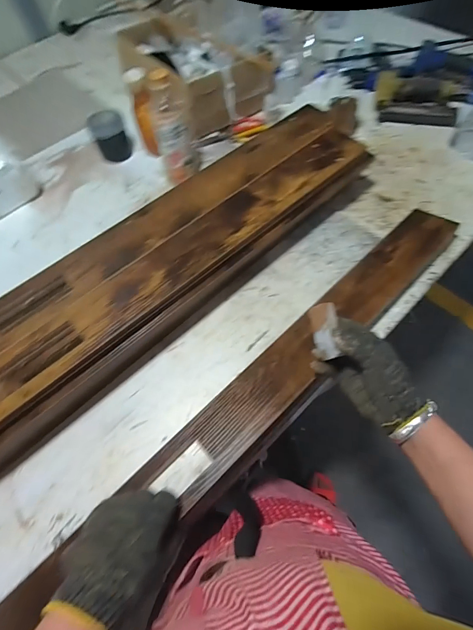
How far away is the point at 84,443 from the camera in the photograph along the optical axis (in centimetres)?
47.1

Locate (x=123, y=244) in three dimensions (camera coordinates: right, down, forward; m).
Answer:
(-0.176, -0.109, 0.504)

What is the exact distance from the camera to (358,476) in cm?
123.2

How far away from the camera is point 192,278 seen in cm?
47.7

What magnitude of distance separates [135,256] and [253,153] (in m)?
0.30

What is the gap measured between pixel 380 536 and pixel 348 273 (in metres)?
1.09

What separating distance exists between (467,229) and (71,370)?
736 millimetres

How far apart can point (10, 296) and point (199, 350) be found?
0.29 m

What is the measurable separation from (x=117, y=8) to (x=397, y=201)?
1.17 metres

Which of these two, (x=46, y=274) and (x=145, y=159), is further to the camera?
(x=145, y=159)

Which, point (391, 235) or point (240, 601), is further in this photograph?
point (391, 235)

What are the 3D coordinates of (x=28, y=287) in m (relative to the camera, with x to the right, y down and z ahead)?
(-0.313, -0.042, 0.487)

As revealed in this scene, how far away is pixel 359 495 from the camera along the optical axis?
1216 mm

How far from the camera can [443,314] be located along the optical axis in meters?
1.47

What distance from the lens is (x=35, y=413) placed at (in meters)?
0.42

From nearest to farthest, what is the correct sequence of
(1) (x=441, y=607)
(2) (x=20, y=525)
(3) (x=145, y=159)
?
1. (2) (x=20, y=525)
2. (3) (x=145, y=159)
3. (1) (x=441, y=607)

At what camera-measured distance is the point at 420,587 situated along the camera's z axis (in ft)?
3.48

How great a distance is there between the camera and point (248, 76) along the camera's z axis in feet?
2.42

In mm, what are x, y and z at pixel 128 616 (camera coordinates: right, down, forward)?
(-97, 272, 292)

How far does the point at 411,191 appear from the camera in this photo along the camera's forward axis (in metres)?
0.69

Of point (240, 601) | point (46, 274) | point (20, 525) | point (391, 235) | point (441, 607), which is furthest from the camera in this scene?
point (441, 607)

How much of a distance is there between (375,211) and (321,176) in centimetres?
18.0

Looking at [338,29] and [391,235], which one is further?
[338,29]
